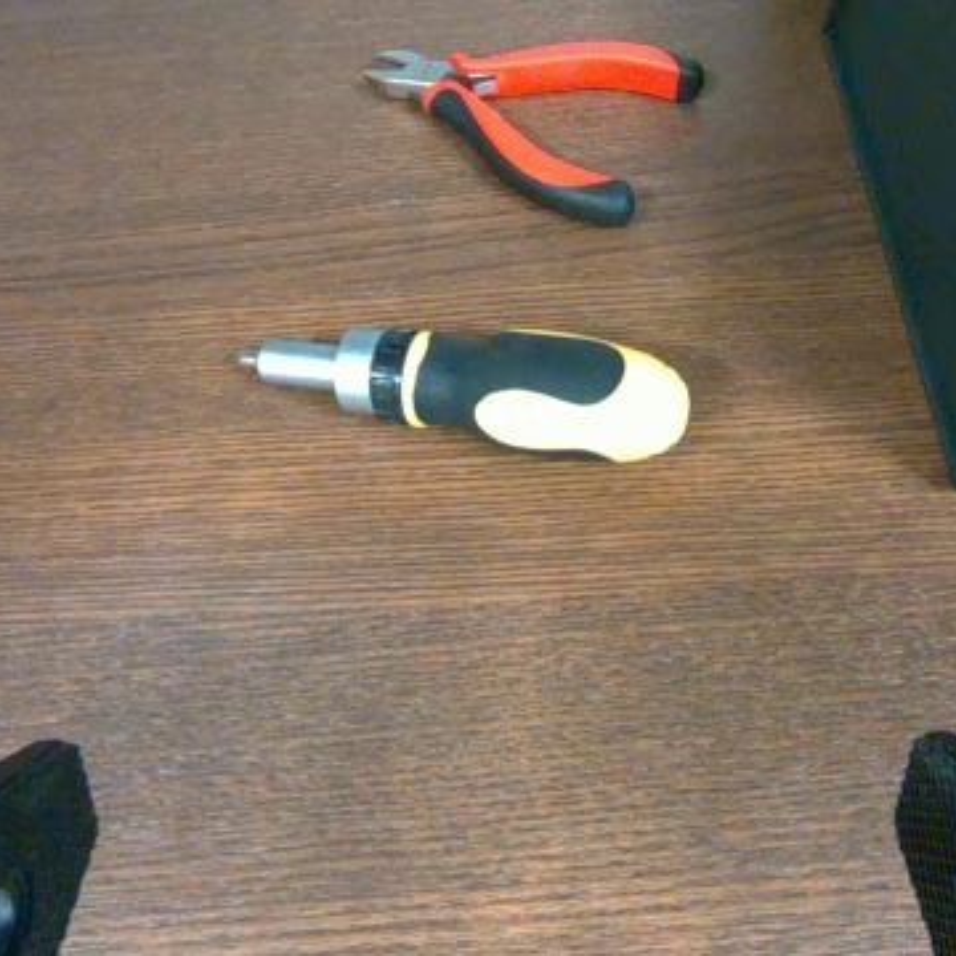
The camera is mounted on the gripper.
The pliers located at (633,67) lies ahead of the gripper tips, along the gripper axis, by 23.7 cm.
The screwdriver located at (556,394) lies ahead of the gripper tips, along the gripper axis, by 11.4 cm.
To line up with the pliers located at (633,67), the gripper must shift right.
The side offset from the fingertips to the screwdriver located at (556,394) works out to 1.3 cm right.
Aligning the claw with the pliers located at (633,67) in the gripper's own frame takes 4.2 cm right and 7.0 cm up.
